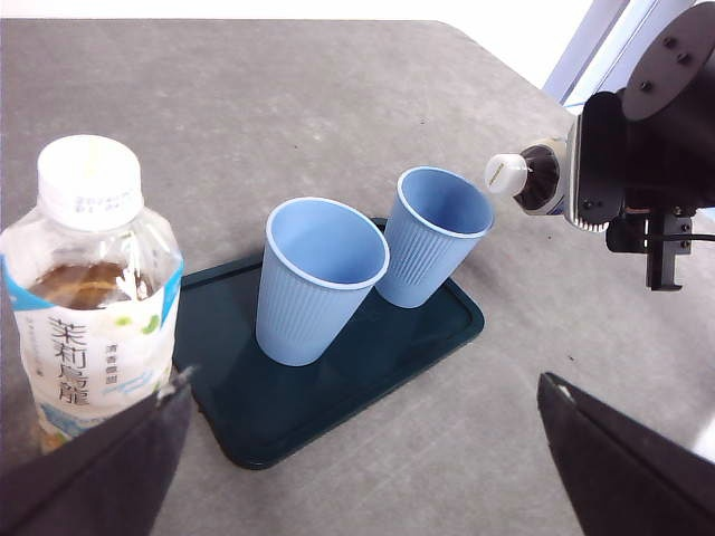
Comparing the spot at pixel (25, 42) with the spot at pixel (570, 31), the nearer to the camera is the spot at pixel (25, 42).
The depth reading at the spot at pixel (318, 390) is 37.7 cm.
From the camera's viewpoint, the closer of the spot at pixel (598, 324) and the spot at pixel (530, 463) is the spot at pixel (530, 463).
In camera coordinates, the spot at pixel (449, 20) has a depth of 106.2 cm.
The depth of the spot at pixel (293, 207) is 34.3 cm.
